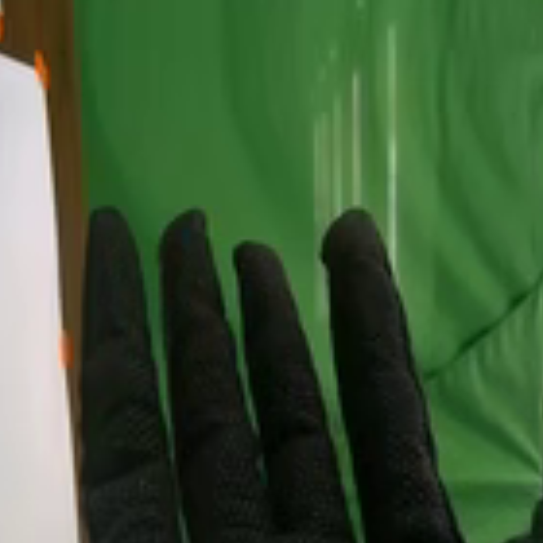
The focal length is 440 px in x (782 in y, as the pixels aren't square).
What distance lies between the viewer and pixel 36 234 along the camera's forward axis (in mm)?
376

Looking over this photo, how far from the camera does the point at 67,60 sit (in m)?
0.459

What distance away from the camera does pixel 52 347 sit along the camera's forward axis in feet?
1.293

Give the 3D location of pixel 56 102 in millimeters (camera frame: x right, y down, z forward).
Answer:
(-204, -90, 425)

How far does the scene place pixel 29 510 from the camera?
34.6 cm

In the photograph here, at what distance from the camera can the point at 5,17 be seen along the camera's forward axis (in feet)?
1.139

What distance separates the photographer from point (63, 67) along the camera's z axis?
1.465 ft

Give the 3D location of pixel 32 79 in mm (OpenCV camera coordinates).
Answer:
(-203, -92, 382)

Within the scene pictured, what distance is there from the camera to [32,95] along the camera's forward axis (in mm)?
380

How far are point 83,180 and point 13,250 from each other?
0.149 meters

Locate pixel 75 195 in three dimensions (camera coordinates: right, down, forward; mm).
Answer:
(-202, -44, 460)

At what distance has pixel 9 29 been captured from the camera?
35.1cm

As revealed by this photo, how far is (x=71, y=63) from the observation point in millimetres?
466
